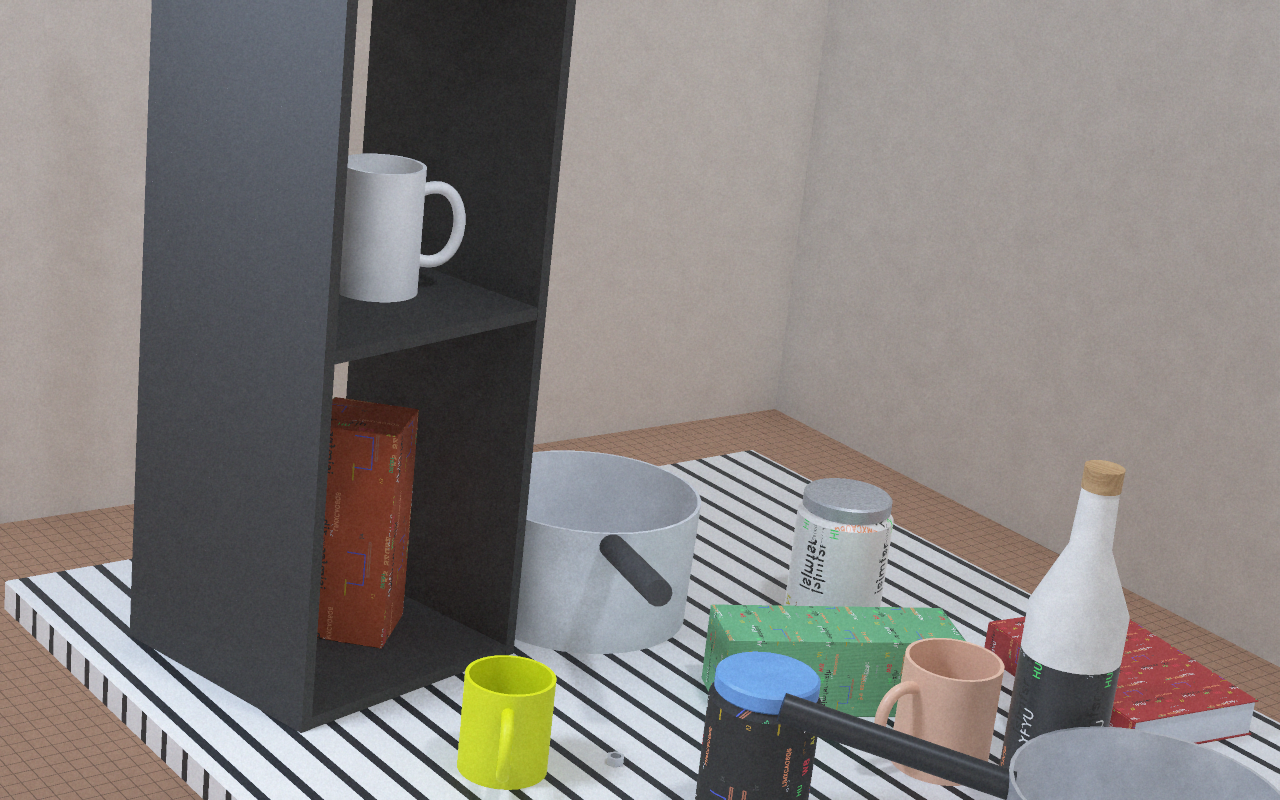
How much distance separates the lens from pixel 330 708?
1793 mm

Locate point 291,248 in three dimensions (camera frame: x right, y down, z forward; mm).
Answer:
(-259, -113, 1672)

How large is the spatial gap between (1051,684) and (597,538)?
0.433m

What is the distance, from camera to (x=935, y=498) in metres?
5.077

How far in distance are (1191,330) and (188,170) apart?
121.96 inches

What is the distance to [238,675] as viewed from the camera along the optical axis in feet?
5.942

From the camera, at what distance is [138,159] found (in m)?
4.319

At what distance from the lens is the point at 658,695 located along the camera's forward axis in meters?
1.900

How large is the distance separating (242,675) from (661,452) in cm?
338.7

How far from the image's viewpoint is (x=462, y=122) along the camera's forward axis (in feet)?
6.091

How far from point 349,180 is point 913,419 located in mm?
3487

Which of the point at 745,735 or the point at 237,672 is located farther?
the point at 237,672

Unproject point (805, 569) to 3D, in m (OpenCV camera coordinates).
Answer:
(0.150, 0.153, 2.033)

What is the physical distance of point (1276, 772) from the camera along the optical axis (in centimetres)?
188.5

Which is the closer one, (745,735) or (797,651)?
(745,735)

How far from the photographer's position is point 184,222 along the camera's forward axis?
5.746ft

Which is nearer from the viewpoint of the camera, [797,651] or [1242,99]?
[797,651]

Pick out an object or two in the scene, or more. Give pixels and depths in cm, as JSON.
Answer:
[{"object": "mug", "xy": [390, 227], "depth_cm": 178.7}]
